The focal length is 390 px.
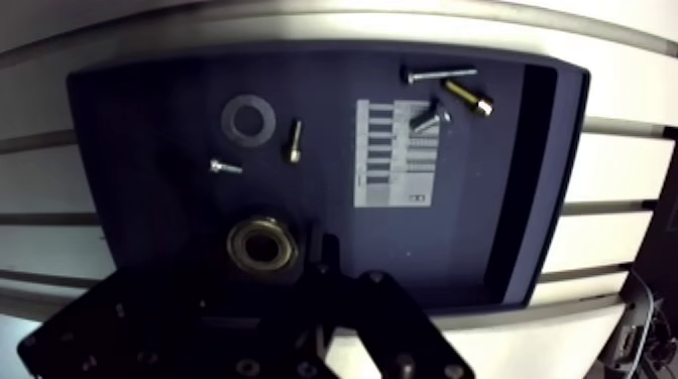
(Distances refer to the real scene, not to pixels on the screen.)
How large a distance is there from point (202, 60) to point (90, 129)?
0.056 meters

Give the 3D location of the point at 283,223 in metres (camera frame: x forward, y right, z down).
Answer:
(0.176, -0.024, 0.011)

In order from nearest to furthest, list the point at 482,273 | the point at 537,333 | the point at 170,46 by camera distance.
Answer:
the point at 170,46, the point at 482,273, the point at 537,333

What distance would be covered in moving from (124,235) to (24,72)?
10.6 centimetres

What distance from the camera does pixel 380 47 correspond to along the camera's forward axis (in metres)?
0.135

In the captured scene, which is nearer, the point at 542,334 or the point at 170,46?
the point at 170,46

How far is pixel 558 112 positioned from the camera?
0.439 ft

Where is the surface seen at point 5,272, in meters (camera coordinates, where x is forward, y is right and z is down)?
(0.214, -0.255, 0.056)

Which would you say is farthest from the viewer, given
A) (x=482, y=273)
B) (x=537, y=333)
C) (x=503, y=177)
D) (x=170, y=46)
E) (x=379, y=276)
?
(x=537, y=333)

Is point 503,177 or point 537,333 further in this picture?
point 537,333

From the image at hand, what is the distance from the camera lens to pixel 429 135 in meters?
0.162

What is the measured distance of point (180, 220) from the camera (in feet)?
0.592

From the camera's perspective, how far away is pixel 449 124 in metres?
0.160

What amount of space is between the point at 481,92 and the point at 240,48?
0.329ft

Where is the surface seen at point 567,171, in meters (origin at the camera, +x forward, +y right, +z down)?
(0.145, 0.100, -0.012)

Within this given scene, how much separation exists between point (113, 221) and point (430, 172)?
0.148 m

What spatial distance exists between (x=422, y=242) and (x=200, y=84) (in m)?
0.128

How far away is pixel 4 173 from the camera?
0.174m

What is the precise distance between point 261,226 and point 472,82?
11.2 centimetres

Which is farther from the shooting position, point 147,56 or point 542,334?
point 542,334

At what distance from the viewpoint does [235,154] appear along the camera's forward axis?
0.165 m

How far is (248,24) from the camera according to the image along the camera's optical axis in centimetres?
14.5

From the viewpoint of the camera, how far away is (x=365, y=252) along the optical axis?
0.191 meters
